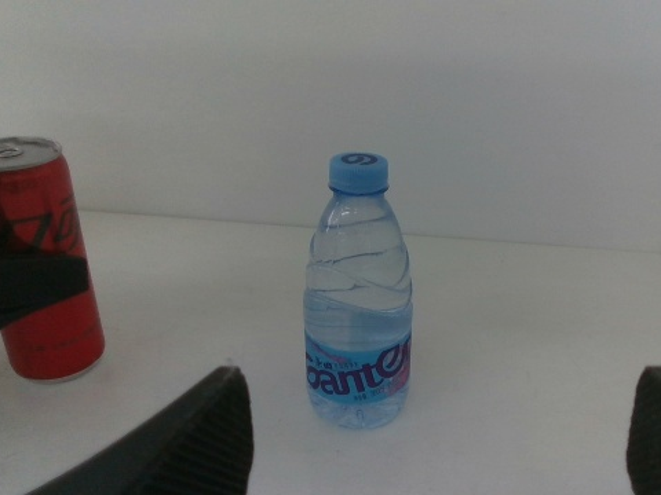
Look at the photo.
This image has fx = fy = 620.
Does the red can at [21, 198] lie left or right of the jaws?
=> left
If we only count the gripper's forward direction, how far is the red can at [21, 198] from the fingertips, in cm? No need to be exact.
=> 23
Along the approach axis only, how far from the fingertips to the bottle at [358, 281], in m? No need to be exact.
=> 0.21
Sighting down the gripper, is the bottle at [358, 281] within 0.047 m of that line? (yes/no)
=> no
